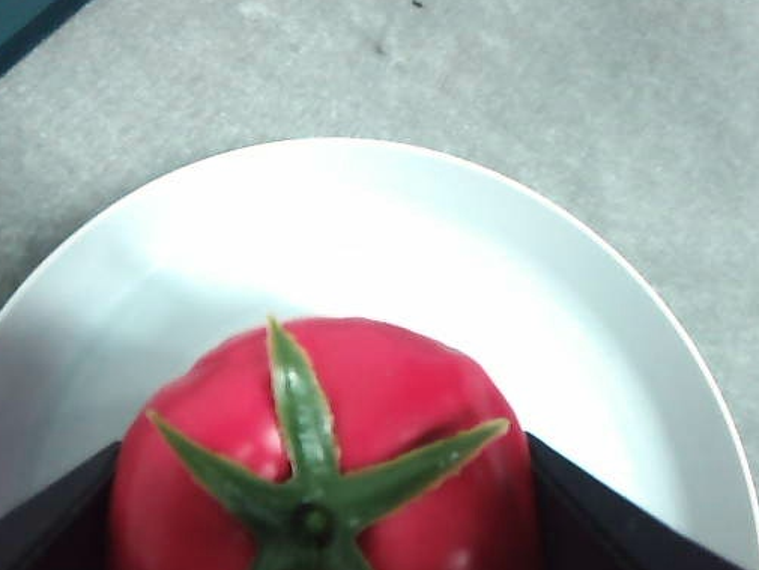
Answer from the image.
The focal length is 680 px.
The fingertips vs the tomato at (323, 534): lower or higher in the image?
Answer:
Higher.
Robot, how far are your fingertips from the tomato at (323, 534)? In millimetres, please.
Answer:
21 millimetres.
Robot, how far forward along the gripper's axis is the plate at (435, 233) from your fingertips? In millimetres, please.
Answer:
82 millimetres.
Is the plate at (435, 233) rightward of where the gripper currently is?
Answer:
Yes.
